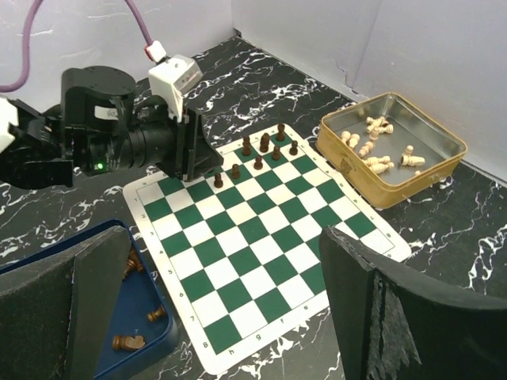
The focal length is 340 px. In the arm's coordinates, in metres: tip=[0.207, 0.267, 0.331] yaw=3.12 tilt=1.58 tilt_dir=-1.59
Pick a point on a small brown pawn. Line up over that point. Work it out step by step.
Small brown pawn: pixel (156, 314)
Going straight down, the gripper lands: below the picture
Error right in the picture ~ -0.103 m
Error up in the picture ~ 0.077 m
Picture right, in the arm's axes = (cos(yaw), sin(yaw)) = (cos(3.12), sin(3.12)) = (-1.000, 0.022)
Picture up, in the arm's axes = (-sin(yaw), cos(yaw)) = (-0.022, -1.000)
Move = error right * picture right + error up * picture up = -0.103 * (-1.000, 0.022) + 0.077 * (-0.022, -1.000) = (0.101, -0.079) m
New position = tip + move = (0.207, 0.267) + (0.101, -0.079) = (0.308, 0.188) m
Distance to move = sqrt(0.101**2 + (-0.079)**2) = 0.128 m
Lined up before the move (within 0.02 m)? 0.128 >= 0.02, so no
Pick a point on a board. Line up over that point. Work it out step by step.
Board: pixel (230, 235)
Going straight down, the gripper lands: below the picture
Error right in the picture ~ -0.014 m
Error up in the picture ~ 0.205 m
Picture right, in the arm's axes = (cos(yaw), sin(yaw)) = (cos(3.12), sin(3.12)) = (-1.000, 0.022)
Picture up, in the arm's axes = (-sin(yaw), cos(yaw)) = (-0.022, -1.000)
Move = error right * picture right + error up * picture up = -0.014 * (-1.000, 0.022) + 0.205 * (-0.022, -1.000) = (0.009, -0.205) m
New position = tip + move = (0.207, 0.267) + (0.009, -0.205) = (0.216, 0.062) m
Distance to move = sqrt(0.009**2 + (-0.205)**2) = 0.205 m
Lined up before the move (within 0.02 m)? 0.205 >= 0.02, so no
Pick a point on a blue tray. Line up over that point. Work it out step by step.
Blue tray: pixel (121, 364)
Going straight down, the gripper lands: below the picture
Error right in the picture ~ -0.126 m
Error up in the picture ~ 0.014 m
Picture right, in the arm's axes = (cos(yaw), sin(yaw)) = (cos(3.12), sin(3.12)) = (-1.000, 0.022)
Picture up, in the arm's axes = (-sin(yaw), cos(yaw)) = (-0.022, -1.000)
Move = error right * picture right + error up * picture up = -0.126 * (-1.000, 0.022) + 0.014 * (-0.022, -1.000) = (0.126, -0.017) m
New position = tip + move = (0.207, 0.267) + (0.126, -0.017) = (0.333, 0.250) m
Distance to move = sqrt(0.126**2 + (-0.017)**2) = 0.127 m
Lined up before the move (within 0.02 m)? 0.127 >= 0.02, so no
